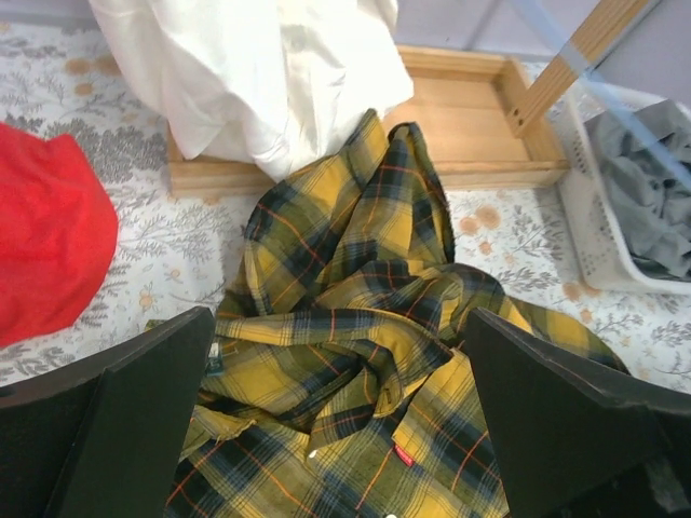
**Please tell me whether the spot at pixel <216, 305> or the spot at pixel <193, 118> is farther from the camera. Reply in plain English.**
That's the spot at pixel <216, 305>.

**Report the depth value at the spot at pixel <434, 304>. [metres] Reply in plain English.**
Somewhere near 0.412 m.

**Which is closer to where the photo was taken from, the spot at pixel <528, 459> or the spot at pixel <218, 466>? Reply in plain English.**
Closer: the spot at pixel <528, 459>

